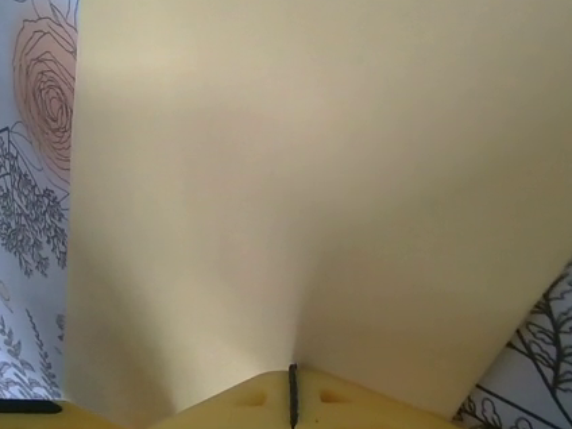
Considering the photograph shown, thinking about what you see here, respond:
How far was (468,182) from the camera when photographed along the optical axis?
0.06m

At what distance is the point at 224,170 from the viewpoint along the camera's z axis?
0.09 meters

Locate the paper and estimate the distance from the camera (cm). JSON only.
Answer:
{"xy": [364, 116], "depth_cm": 6.9}

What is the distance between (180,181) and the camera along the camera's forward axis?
9.8 cm

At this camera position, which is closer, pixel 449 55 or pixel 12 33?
pixel 449 55

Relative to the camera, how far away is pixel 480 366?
70 mm

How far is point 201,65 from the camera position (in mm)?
85

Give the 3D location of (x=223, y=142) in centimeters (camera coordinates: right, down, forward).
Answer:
(-1.0, -1.2, 8.8)

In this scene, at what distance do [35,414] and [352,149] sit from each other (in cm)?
11.3

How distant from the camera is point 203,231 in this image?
99 mm

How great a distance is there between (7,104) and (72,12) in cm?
4.4

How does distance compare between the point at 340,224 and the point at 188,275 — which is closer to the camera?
the point at 340,224

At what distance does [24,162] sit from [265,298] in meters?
0.08

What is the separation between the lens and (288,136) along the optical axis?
7.9 cm

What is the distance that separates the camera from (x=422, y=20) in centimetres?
6.0

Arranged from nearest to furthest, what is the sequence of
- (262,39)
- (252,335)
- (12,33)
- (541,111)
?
(541,111)
(262,39)
(252,335)
(12,33)

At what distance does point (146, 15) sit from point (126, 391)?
0.10 metres

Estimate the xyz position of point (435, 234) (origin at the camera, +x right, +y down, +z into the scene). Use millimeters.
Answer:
(19, 2, 68)
